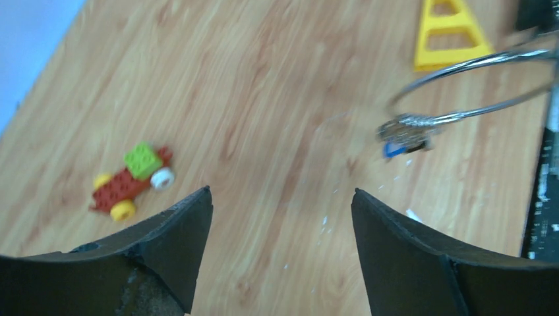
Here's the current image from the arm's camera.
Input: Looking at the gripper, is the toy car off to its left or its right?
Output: left
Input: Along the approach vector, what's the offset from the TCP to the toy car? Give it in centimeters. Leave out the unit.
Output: 12.3
